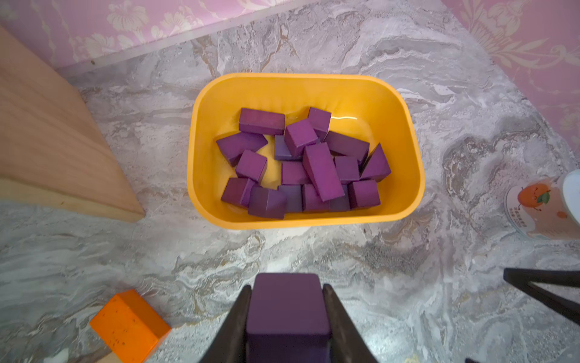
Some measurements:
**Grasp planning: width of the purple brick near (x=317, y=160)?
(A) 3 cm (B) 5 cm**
A

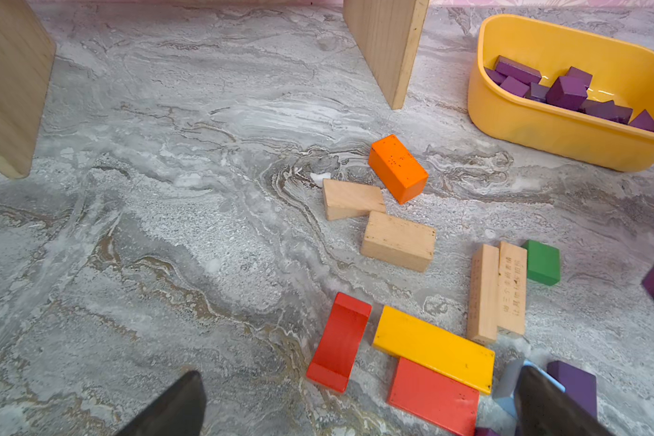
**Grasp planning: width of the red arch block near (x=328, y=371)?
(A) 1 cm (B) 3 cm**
B

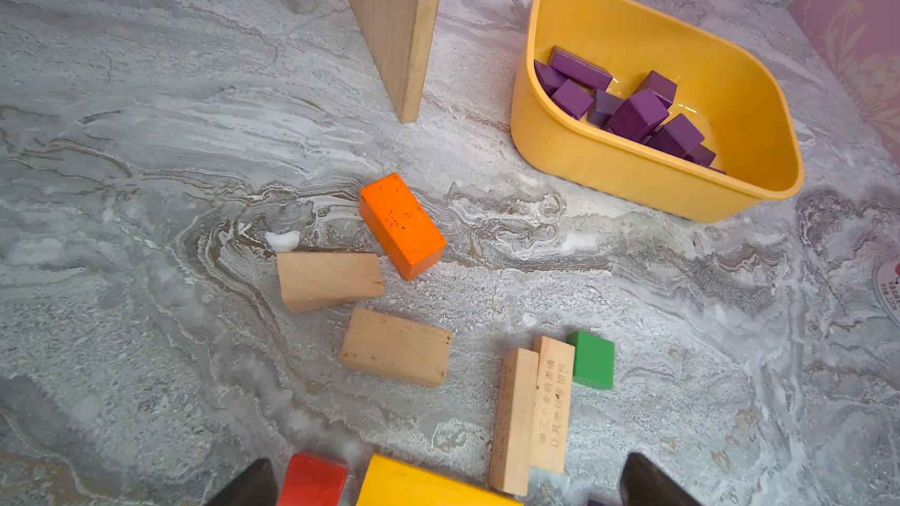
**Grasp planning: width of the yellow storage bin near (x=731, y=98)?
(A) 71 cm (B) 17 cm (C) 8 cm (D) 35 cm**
B

